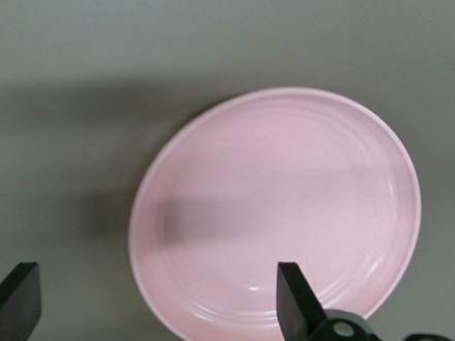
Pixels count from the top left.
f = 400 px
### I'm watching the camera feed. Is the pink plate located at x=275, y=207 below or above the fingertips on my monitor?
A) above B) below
A

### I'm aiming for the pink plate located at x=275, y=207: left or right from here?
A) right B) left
A

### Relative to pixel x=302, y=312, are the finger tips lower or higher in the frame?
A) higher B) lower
A

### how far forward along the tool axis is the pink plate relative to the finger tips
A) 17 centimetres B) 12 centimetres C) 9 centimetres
B

